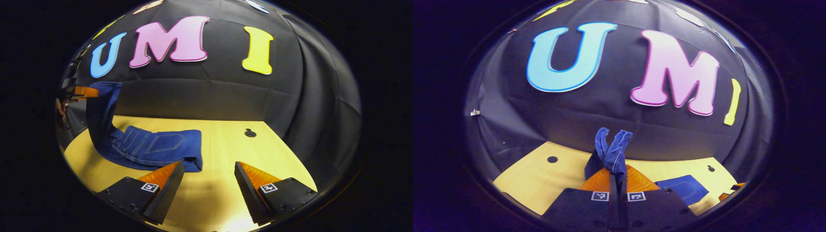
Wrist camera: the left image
What distance is the table seen at (226, 141) from the camera at? Tell me briefly.
37.0 cm.
Find the depth of the point at (164, 177). Tell me briefly.
I'd estimate 9.1 cm.
The table seen at (226, 141) to the point at (261, 158), how far? Tell me briefly.
About 14.9 cm, straight-line.
In this picture, how far from the camera is the point at (183, 151)? Tell me briefly.
Close to 27.1 cm.
Please report the distance between the lens and the jeans seen at (154, 146). Tell me briefly.
Roughly 29.1 cm.
i need the depth for the point at (141, 69)
Tell me briefly.
Roughly 35.1 cm.
What's the depth of the point at (261, 158) in this frame? Tell me briefly.
I'd say 28.4 cm.
